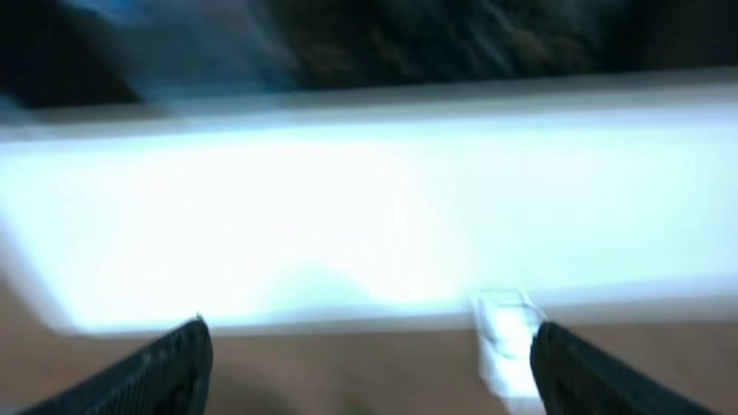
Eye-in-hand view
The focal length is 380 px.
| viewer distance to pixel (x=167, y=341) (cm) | 8 |
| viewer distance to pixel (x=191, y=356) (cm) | 9 |
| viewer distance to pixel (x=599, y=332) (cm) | 63 |
